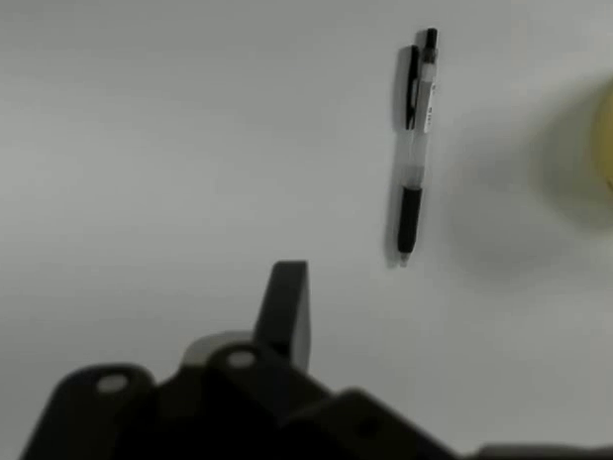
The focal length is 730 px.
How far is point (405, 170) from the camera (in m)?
0.424
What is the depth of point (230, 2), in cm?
39.8
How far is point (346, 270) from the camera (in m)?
0.451
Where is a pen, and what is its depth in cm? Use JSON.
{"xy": [423, 89], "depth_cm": 40.3}
